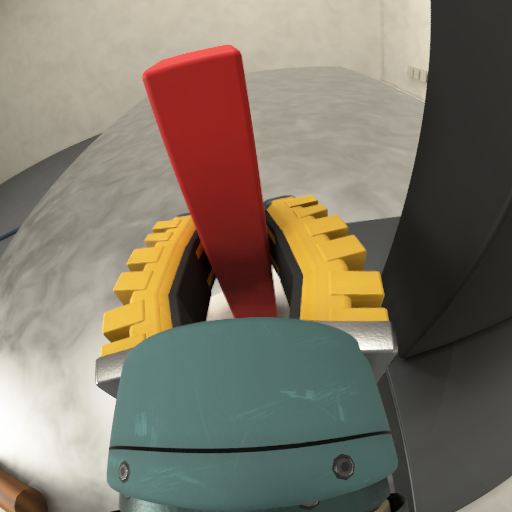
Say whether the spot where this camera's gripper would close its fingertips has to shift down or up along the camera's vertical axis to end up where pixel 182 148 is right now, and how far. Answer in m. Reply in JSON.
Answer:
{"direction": "up", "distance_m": 0.024}

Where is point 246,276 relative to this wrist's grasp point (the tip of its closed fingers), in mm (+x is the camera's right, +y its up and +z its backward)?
(4, -13, 9)

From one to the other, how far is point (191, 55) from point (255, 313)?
119mm

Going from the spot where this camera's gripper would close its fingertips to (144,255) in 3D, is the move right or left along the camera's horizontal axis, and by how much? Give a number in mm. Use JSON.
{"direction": "left", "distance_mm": 35}

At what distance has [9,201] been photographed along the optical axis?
3049 mm

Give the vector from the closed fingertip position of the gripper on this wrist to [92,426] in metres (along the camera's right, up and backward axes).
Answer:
(-0.116, -0.133, -0.022)

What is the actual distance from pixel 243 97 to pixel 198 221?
42 millimetres

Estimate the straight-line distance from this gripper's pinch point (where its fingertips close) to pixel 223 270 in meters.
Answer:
0.02

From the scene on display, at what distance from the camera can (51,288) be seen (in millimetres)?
243

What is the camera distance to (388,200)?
10.38 inches

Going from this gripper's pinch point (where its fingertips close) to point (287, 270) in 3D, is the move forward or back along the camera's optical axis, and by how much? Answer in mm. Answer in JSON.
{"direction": "back", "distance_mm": 30}

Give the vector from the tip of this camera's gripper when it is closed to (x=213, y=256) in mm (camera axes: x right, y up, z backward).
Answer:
(-8, -5, 21)

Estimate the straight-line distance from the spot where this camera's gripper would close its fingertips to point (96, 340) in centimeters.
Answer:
17.2

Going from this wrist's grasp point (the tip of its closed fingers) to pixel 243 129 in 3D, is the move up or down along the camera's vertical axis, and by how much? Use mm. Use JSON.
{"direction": "up", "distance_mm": 28}

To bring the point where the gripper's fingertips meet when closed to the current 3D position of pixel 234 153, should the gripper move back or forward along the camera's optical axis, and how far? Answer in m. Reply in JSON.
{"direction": "back", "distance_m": 0.052}

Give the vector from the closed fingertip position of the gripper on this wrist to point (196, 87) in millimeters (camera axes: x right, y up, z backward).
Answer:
(-6, 35, 67)

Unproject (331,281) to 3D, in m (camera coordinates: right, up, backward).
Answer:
(0.021, -0.007, -0.071)

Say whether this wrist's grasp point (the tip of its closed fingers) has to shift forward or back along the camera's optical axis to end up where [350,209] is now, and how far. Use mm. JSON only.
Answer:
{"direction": "forward", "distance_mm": 142}

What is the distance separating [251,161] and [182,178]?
20 mm

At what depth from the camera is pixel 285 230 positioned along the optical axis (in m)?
0.10
